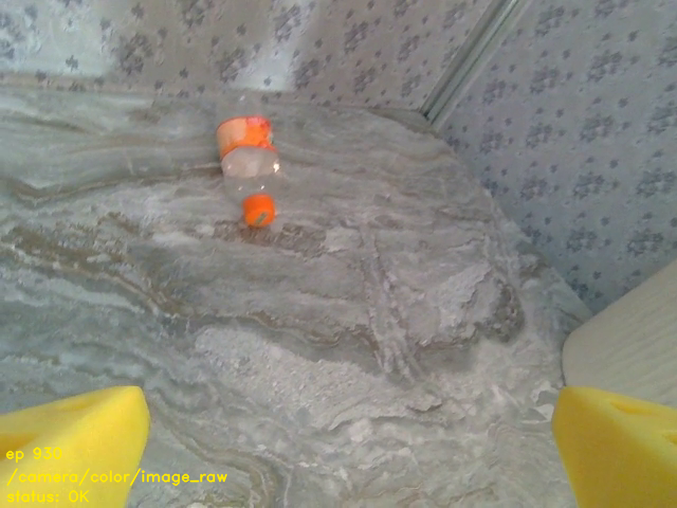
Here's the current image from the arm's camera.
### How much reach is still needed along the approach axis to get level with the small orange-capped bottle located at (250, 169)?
roughly 13.0 inches

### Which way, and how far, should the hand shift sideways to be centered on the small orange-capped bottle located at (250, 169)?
left by 3.8 inches

